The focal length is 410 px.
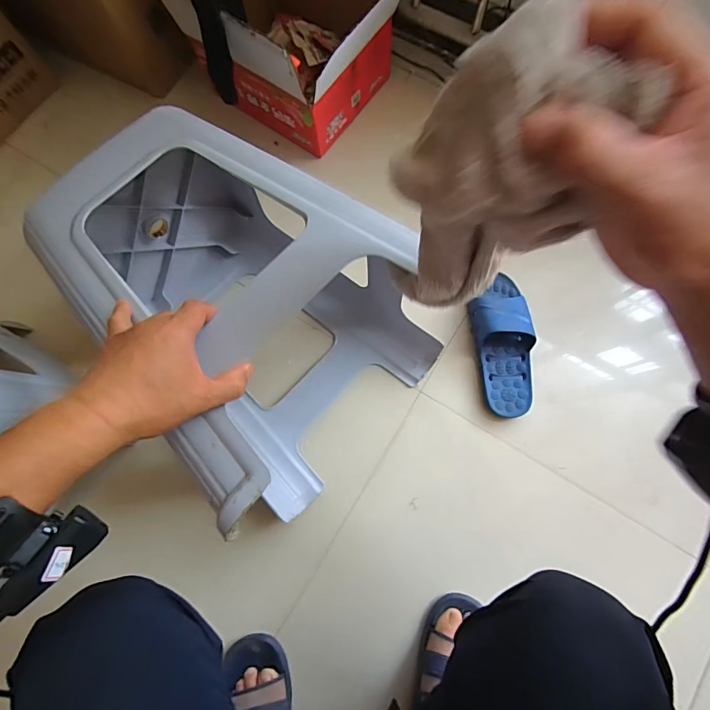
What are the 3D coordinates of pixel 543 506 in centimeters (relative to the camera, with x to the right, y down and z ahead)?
(31.6, 25.5, 68.6)

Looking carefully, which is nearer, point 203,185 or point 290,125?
point 203,185

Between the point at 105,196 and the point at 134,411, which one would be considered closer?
the point at 134,411

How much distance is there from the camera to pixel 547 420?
70.2 centimetres

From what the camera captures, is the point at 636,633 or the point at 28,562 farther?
the point at 636,633

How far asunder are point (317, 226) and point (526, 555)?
611mm

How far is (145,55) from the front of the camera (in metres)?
0.878

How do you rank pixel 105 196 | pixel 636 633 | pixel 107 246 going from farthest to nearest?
pixel 107 246
pixel 105 196
pixel 636 633

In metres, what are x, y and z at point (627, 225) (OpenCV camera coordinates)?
(0.130, -0.062, 0.194)

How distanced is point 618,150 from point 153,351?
0.328 meters

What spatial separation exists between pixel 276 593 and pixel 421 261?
2.017 ft

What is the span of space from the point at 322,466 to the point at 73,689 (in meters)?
0.426

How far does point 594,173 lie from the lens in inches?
7.17

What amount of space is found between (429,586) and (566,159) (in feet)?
2.245

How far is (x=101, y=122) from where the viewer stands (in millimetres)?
946

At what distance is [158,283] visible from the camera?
2.518 ft

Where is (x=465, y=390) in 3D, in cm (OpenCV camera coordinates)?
(20.3, 6.5, 75.1)

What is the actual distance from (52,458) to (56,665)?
23.4 cm

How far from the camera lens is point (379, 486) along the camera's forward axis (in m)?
0.725

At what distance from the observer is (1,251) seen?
102.2 cm

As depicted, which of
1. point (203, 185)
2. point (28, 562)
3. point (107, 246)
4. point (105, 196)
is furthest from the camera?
point (203, 185)

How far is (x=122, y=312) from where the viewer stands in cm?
40.8

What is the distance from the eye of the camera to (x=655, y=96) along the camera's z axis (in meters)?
0.180
